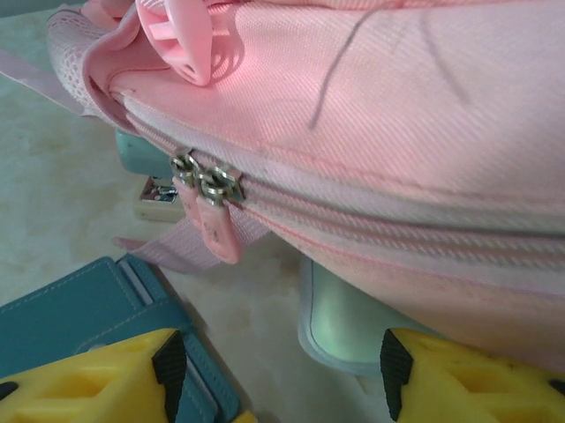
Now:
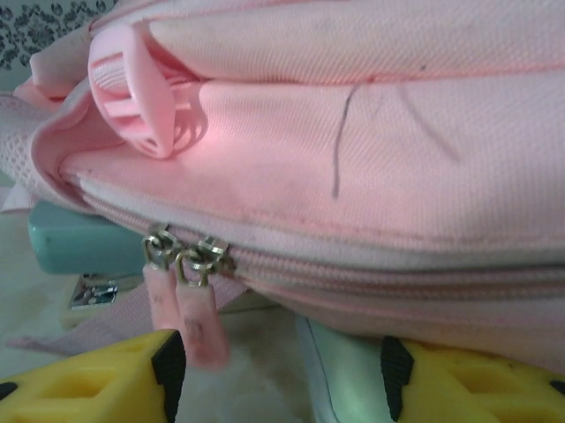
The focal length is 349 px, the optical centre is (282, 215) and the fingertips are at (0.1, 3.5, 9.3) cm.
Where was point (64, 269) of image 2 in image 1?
[140, 170]
